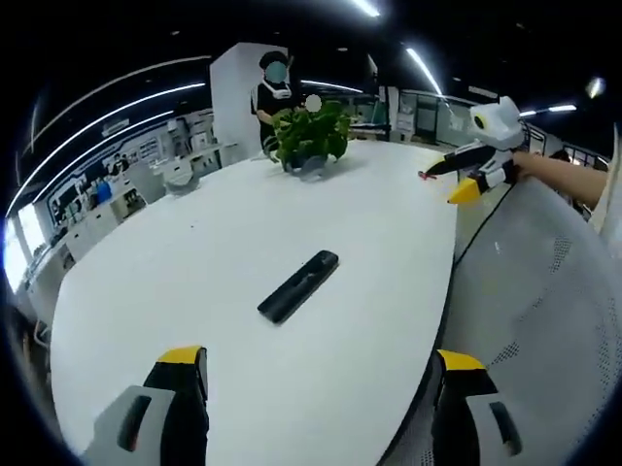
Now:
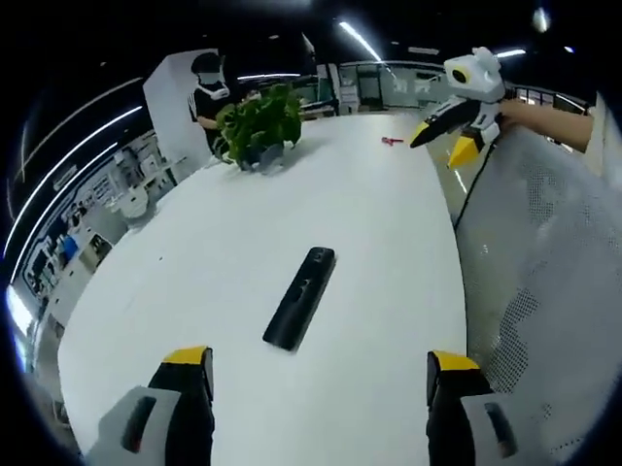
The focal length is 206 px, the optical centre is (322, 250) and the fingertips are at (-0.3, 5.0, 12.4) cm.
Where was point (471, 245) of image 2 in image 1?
[464, 278]
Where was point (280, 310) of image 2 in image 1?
[280, 289]
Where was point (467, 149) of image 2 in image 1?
[468, 190]
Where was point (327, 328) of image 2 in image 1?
[313, 314]
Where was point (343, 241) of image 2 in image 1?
[350, 250]
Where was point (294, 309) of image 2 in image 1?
[292, 292]
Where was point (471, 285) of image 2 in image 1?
[457, 314]
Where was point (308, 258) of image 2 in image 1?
[315, 257]
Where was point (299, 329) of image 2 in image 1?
[290, 309]
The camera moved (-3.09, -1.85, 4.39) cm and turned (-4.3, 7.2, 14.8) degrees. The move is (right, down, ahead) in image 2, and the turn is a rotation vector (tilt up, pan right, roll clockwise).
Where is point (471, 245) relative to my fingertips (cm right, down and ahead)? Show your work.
Match in image 1: (464, 278)
Lens distortion: too large to triangulate
Estimated depth: about 24.8 cm
Right of the camera: about 22.3 cm
Down from the camera: about -0.8 cm
From the fingertips = (right, down, depth) - fingertips = (22.3, -0.8, 24.8) - (-0.3, 5.0, 12.4) = (22.6, -5.8, 12.4) cm
Is that point where the fingertips would close? no
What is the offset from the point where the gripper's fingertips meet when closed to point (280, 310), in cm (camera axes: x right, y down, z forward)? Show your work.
Match in image 1: (280, 289)
Lens distortion: small
Without the rotation = (280, 289) rotated by (4.3, -7.2, -14.8) degrees = (263, 287)
Shift in y = 287 - 310 = -23 px
Pixels from centre = 287 - 250 = 37 px
Depth = (focal length * move down - pixels from centre * move ahead) / shift = (206 * (-1.85) - 37 * 4.39) / (-23) = (-381.1 - 162.43) / (-23) = -543.53 / (-23) = 23.6 cm
Right of the camera: about -5.0 cm
Down from the camera: about 7.2 cm
From the fingertips = (right, down, depth) - fingertips = (-5.0, 7.2, 23.6) - (-0.3, 5.0, 12.4) = (-4.7, 2.2, 11.2) cm
Is that point where the fingertips would close? no
